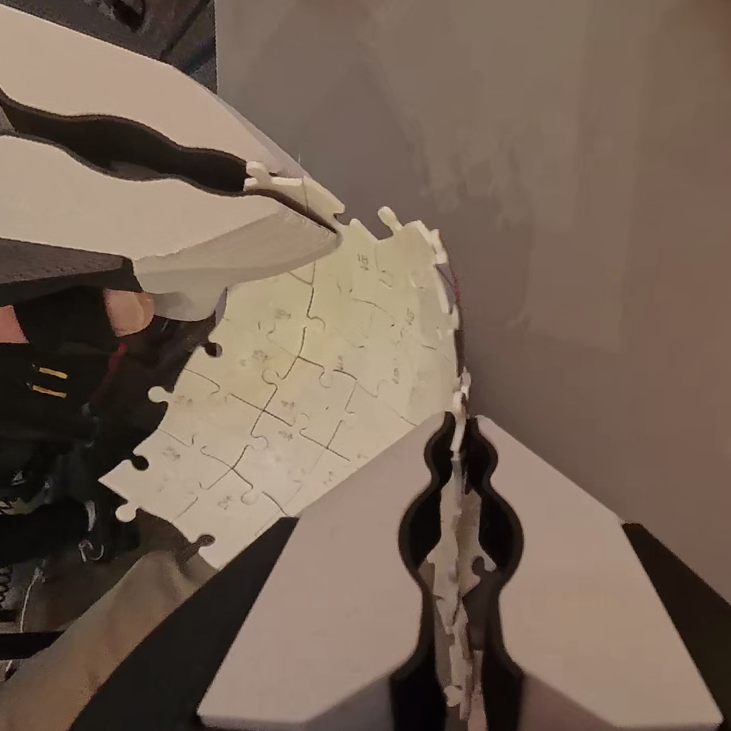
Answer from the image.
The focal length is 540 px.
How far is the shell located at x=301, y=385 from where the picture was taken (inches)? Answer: Looks like 7.9 in.
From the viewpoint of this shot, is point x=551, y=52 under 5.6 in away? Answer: No
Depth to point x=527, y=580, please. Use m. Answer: Estimated at 0.075 m.
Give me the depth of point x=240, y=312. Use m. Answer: Around 0.209 m.
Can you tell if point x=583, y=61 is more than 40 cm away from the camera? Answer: No
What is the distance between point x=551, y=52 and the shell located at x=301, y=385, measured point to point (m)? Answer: That's roughly 0.145 m.
